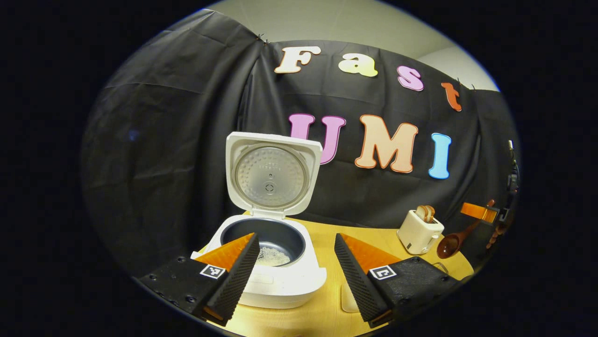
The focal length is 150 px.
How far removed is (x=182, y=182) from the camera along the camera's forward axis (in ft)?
1.54

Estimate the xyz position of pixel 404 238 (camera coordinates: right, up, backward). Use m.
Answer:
(0.461, -0.329, -0.460)

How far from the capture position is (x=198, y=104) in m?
0.47

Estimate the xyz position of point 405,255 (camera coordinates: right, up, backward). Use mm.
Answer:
(424, -373, -381)

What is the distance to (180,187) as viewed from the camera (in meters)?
0.46

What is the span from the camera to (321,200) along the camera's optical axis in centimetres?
76.9

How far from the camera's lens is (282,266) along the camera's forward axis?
21.7 cm

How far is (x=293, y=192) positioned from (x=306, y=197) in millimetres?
39

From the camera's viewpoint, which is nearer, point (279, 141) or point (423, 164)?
point (279, 141)

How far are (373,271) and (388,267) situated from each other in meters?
0.01

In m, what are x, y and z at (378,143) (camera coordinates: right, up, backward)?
(0.389, 0.154, -0.635)

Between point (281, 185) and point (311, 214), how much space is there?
49.0 centimetres

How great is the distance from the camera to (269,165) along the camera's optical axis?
13.72 inches

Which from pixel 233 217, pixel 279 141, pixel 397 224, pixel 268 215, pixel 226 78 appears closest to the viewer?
pixel 279 141

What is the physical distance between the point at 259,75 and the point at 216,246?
0.96 metres

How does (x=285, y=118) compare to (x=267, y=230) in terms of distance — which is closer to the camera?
(x=267, y=230)

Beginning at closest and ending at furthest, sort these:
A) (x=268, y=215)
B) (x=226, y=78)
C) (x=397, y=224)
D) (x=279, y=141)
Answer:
(x=279, y=141) → (x=268, y=215) → (x=226, y=78) → (x=397, y=224)

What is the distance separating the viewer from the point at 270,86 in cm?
73.0

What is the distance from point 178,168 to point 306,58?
960 millimetres

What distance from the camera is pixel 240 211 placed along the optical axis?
2.766 feet

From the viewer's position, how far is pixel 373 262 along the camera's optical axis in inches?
3.05

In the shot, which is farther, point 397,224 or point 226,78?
point 397,224

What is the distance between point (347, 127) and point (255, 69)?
678 millimetres
